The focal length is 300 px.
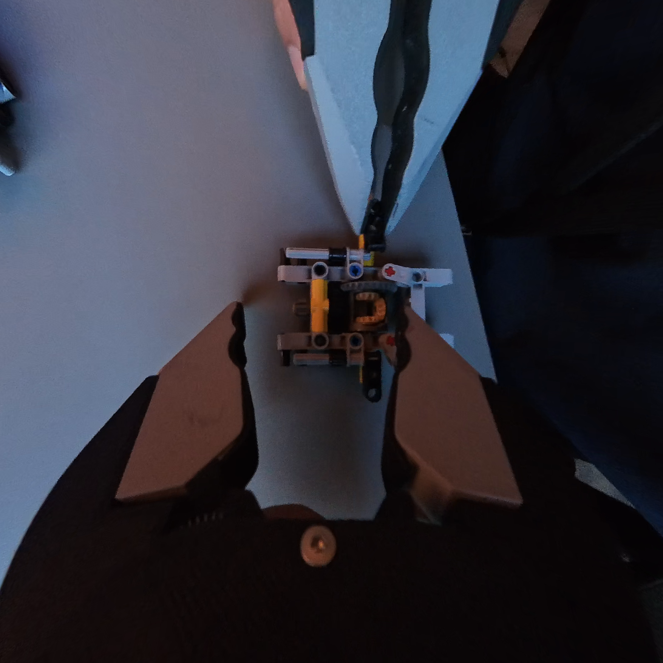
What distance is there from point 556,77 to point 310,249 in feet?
0.621

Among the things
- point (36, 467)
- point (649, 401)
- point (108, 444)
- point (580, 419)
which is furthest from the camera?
point (580, 419)

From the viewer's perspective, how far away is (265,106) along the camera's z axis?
164 mm

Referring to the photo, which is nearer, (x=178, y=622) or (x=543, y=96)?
(x=178, y=622)

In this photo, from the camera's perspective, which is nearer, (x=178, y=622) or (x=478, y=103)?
(x=178, y=622)

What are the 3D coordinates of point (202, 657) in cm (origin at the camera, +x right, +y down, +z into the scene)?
(-1.7, 4.2, 3.8)

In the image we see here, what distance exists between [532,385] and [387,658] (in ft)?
0.662

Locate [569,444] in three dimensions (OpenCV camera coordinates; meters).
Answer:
(0.165, 0.079, 0.218)

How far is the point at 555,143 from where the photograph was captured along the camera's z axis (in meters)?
0.185

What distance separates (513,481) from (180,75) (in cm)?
22.1

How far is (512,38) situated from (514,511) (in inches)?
30.61

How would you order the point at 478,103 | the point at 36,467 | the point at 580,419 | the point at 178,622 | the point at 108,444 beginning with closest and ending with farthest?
the point at 178,622
the point at 108,444
the point at 36,467
the point at 580,419
the point at 478,103

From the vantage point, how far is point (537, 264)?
0.187 metres

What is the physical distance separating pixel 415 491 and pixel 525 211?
0.189 metres

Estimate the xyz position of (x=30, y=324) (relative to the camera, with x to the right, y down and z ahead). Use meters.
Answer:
(-0.139, -0.003, 0.135)

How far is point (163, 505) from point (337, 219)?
0.490 ft

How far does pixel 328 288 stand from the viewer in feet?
0.470

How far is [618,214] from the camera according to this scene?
0.481ft

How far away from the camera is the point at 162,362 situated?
0.475ft

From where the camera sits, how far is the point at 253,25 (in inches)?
6.52

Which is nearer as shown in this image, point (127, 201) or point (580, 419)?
point (127, 201)

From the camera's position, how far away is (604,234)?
0.159 metres

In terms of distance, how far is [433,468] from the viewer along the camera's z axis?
6.6 cm
